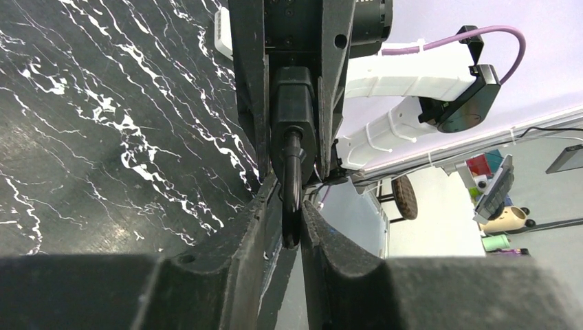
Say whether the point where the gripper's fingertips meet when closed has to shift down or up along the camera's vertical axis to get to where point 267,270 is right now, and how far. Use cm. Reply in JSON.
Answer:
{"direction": "down", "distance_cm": 16.7}

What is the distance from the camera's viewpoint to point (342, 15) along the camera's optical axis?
6.92 inches

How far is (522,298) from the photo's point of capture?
0.031 m

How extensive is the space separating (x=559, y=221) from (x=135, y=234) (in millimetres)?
3183

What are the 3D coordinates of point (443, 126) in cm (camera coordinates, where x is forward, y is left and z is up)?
(44.0, -23.4, 6.2)

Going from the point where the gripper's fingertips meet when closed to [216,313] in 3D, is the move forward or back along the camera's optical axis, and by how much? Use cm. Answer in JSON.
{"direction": "back", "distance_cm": 10.0}

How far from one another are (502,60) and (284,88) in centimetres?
75.9

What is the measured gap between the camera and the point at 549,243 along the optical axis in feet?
7.686

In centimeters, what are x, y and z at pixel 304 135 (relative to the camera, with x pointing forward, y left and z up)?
(15.7, -1.0, 1.7)

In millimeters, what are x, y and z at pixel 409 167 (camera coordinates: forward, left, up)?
(896, -373, 1)

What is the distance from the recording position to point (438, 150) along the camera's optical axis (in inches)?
33.34

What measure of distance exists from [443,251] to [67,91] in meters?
2.624

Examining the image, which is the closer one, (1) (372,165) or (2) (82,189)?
(2) (82,189)

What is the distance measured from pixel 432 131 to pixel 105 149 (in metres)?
0.475

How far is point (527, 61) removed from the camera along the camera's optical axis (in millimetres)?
681

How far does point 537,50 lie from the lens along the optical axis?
0.663 meters

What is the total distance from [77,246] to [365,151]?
466mm

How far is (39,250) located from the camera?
0.934 feet

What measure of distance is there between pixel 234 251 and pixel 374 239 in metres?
0.996

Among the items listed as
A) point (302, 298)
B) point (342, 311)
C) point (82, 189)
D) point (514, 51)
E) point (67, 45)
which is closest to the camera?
point (342, 311)

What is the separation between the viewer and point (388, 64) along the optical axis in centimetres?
35.0

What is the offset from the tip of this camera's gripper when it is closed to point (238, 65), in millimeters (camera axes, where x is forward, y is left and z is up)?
(34, 27, 81)

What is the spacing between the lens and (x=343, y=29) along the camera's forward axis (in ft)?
0.579

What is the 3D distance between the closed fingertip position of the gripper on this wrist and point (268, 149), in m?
0.034

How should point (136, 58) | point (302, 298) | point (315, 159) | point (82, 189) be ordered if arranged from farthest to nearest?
point (136, 58) > point (82, 189) > point (315, 159) > point (302, 298)

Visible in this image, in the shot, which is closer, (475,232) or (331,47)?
(331,47)
